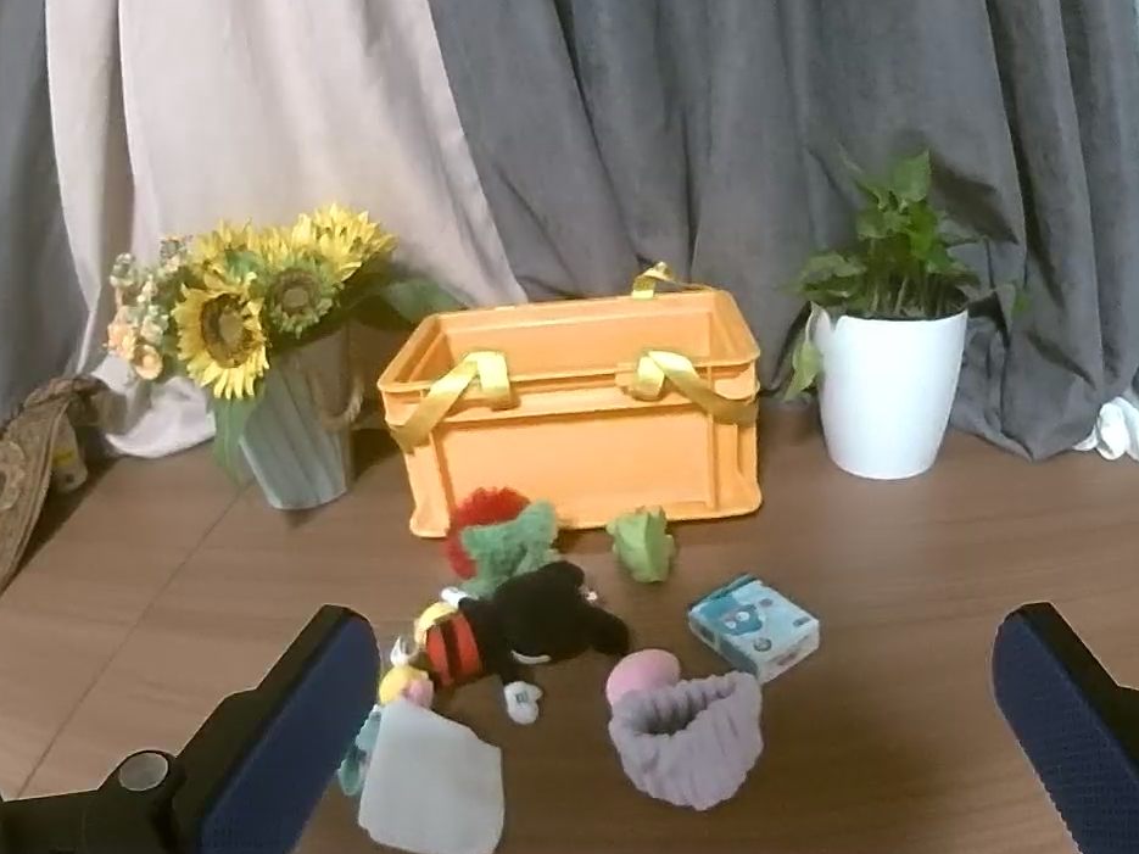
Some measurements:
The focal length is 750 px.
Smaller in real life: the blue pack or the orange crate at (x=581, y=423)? The blue pack
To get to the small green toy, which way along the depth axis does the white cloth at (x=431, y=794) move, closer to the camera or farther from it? Farther
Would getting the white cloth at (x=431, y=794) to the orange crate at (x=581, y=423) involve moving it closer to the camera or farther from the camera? Farther
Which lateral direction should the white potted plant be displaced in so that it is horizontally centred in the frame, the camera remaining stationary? Left
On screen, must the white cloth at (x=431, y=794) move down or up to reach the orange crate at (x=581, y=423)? Up
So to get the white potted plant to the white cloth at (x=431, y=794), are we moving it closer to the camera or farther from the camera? Closer
